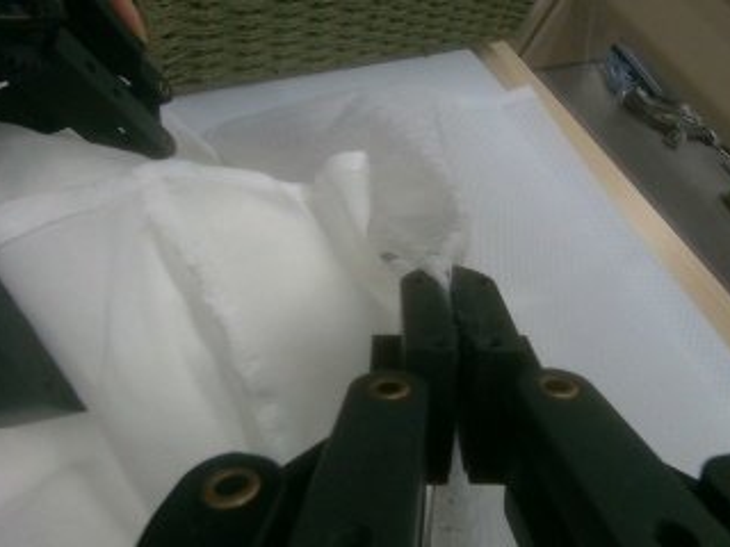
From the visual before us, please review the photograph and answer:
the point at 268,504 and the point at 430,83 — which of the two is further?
the point at 430,83

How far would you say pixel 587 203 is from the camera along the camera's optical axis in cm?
40.4

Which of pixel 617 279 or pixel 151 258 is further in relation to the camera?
pixel 617 279

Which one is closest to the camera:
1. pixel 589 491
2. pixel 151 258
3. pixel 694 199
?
pixel 589 491

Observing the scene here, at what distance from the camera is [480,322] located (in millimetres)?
85

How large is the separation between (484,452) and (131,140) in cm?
16.7

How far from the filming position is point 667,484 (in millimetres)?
50

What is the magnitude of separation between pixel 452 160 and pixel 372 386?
1.081 feet

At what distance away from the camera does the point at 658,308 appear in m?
0.372

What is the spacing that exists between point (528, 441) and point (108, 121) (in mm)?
172

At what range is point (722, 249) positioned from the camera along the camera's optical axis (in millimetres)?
1646

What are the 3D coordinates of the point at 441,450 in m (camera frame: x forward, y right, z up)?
(0.077, 0.012, -0.028)

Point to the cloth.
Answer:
[142,297]

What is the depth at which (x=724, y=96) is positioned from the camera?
4.290ft

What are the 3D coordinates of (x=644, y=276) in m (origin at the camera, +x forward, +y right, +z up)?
(0.384, 0.225, -0.003)

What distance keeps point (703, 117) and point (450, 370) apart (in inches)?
67.10

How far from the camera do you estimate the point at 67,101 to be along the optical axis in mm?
160

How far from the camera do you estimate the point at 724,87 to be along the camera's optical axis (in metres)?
1.301
